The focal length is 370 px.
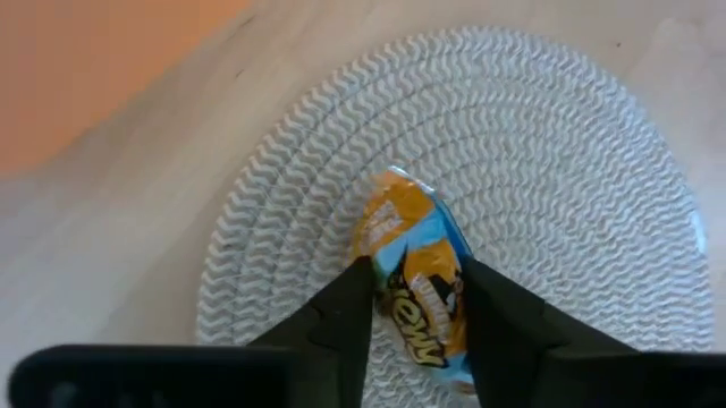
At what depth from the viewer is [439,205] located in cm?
10.0

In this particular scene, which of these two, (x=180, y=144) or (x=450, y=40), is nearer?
(x=180, y=144)

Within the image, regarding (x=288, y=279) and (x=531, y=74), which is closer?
(x=288, y=279)

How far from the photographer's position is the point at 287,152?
0.117 m

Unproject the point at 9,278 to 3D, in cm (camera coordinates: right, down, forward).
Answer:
(-9.7, 1.9, 9.9)

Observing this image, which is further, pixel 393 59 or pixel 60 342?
pixel 393 59

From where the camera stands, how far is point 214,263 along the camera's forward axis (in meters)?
0.110

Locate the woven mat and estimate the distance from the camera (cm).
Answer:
(567, 170), 14.3 cm

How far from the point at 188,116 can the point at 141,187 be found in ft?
0.084

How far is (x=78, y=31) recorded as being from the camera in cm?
10.5

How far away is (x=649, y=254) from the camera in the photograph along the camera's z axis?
6.04 inches

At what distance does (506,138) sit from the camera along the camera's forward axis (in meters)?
0.137

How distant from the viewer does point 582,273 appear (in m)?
0.143

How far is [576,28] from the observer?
154 millimetres

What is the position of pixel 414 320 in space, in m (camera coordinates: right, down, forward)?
(0.013, 0.029, 0.095)

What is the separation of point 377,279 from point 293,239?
0.110ft

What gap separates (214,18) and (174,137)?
4.0 cm

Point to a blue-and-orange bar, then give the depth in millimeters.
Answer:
(422, 272), 92 millimeters

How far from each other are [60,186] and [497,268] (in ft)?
0.459
